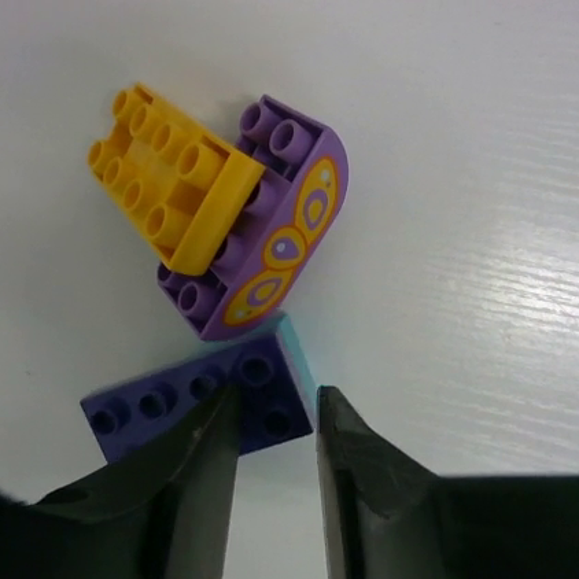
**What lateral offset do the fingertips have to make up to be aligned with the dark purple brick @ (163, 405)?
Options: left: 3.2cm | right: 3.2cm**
left: 3.2cm

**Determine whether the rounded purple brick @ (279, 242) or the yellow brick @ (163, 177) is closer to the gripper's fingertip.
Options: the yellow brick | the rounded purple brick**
the rounded purple brick

